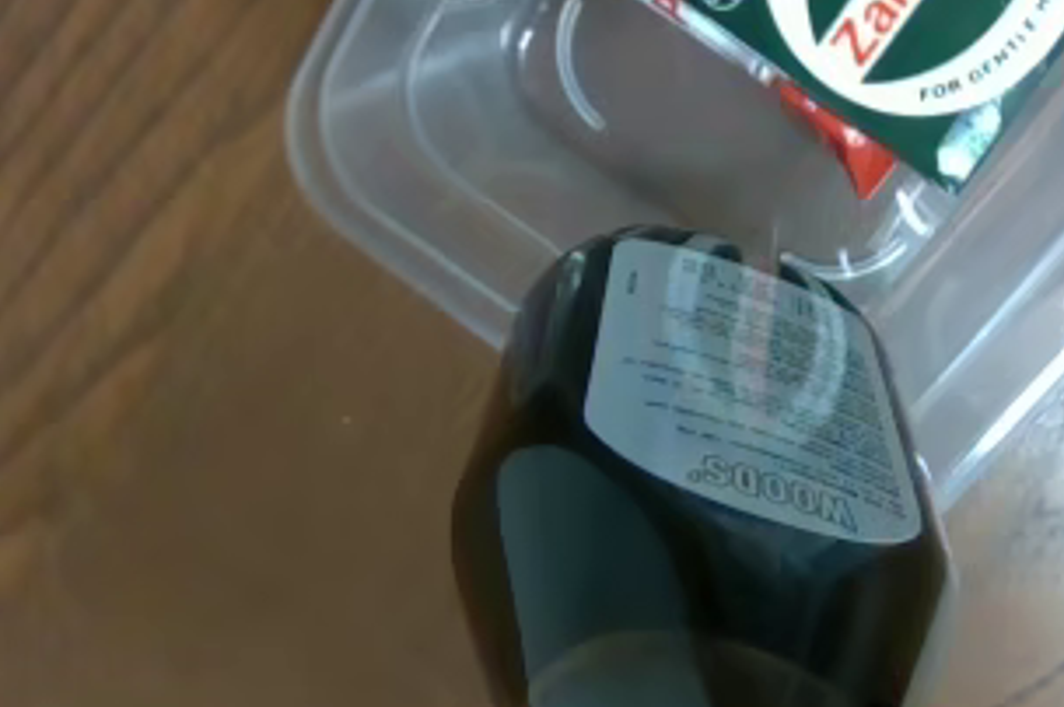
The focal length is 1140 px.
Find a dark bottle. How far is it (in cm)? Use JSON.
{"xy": [694, 526], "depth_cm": 9.8}
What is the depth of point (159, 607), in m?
0.349
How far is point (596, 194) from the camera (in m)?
0.286
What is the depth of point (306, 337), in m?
0.311
